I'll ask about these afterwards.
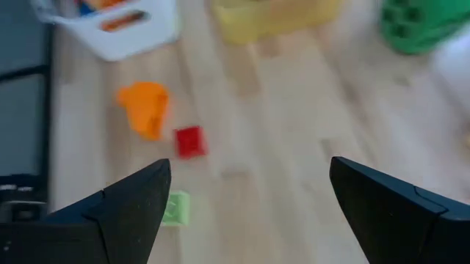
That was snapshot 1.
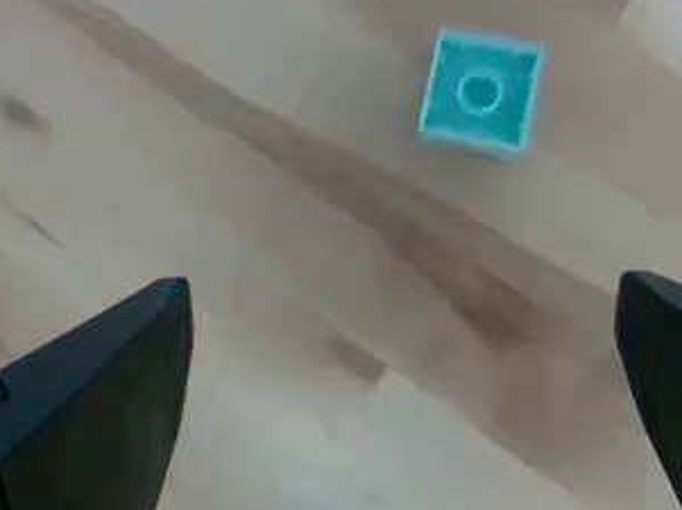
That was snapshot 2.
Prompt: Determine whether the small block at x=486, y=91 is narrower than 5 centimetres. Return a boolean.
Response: true

